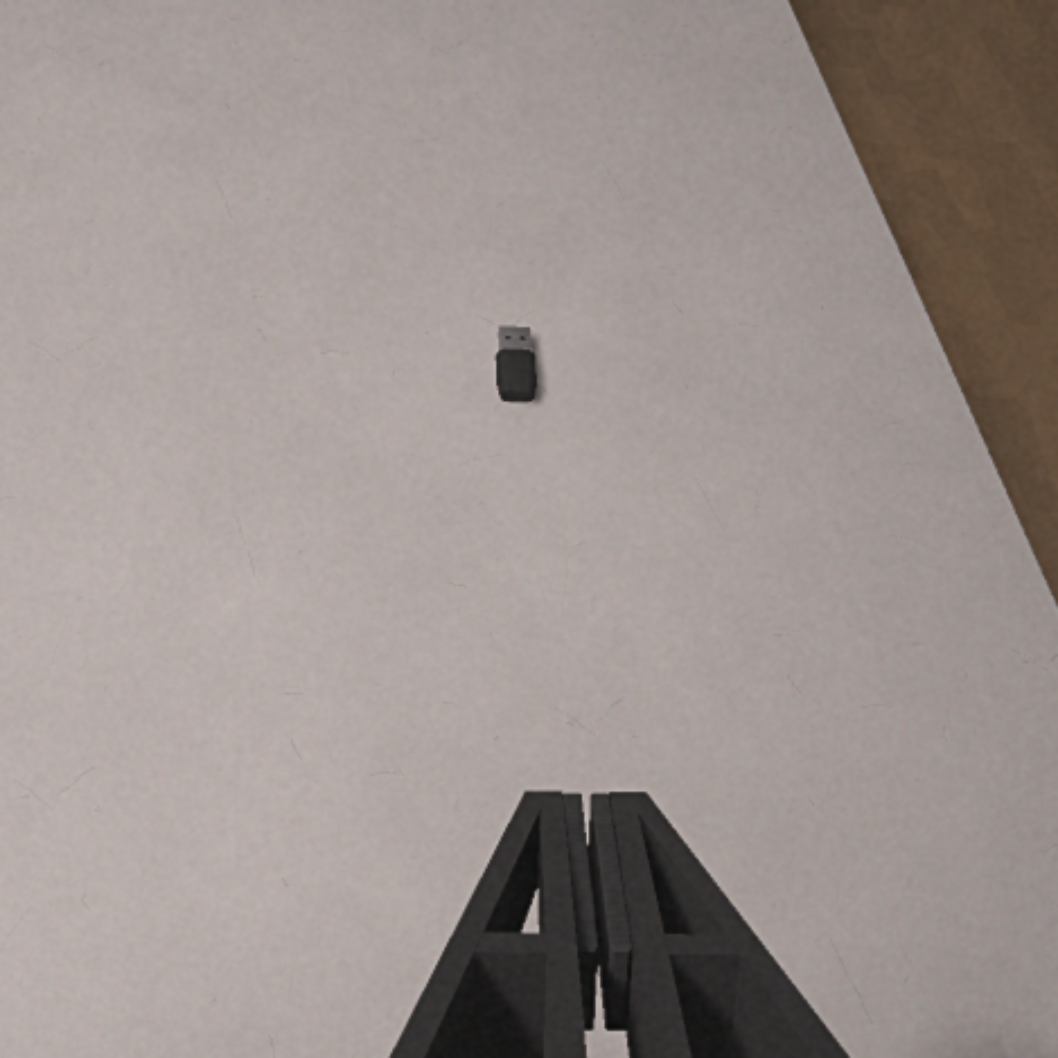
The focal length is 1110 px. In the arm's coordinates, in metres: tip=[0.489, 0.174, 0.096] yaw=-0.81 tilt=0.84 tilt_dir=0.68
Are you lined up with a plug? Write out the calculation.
Plug: pixel (515, 364)
Where the gripper would land if lowered straight down: (471, 1014)
Gap right in the image ≈ 0.010 m
Gap up in the image ≈ 0.217 m
Image right, in the arm's axes = (cos(yaw), sin(yaw)) = (cos(-0.81), sin(-0.81)) = (0.689, -0.724)
Image up, in the arm's axes = (-sin(yaw), cos(yaw)) = (0.724, 0.689)
Move = gap right * image right + gap up * image up = 0.010 * (0.689, -0.724) + 0.217 * (0.724, 0.689) = (0.164, 0.142) m
Goal = tip + move = (0.489, 0.174) + (0.164, 0.142) = (0.653, 0.316) m
Length of the move = sqrt(0.164^2 + 0.142^2) = 0.217 m
Lined up (within 0.02 m)? 0.217 >= 0.02, so no
